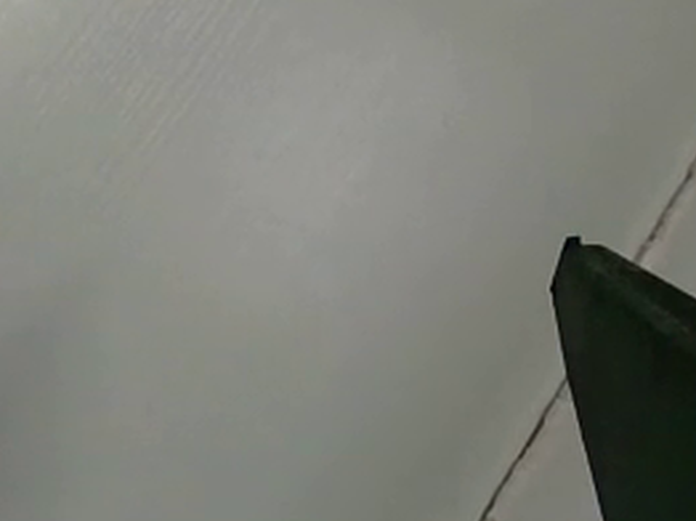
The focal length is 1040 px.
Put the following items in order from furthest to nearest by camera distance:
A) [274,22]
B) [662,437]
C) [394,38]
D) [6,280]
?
[394,38]
[274,22]
[6,280]
[662,437]

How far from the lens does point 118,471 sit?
0.393 metres

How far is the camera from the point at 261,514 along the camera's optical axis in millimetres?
423

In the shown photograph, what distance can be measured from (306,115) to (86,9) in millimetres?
96

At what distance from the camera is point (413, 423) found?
1.483 ft

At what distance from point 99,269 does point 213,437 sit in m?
0.081

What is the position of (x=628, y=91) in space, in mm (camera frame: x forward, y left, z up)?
(488, -131, 80)

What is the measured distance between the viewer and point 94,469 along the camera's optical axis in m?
0.388

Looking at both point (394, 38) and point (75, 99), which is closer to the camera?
point (75, 99)

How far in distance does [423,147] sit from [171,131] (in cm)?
11.1

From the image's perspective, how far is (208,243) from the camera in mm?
398

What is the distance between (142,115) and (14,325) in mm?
88

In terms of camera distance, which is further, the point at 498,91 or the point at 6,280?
the point at 498,91

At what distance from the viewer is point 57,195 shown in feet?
1.208

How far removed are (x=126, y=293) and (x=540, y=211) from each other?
19.2cm

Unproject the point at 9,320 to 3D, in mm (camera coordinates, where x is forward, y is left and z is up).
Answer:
(366, 120, -21)

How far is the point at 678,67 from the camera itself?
1.646 feet

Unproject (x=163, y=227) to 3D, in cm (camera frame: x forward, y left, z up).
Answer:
(38.9, 6.9, 1.3)

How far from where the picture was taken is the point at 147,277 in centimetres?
38.8

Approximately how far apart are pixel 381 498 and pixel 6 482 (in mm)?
155

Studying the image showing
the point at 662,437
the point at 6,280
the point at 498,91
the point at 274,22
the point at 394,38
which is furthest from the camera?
the point at 498,91

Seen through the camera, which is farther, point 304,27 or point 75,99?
point 304,27

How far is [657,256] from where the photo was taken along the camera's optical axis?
19.79 inches
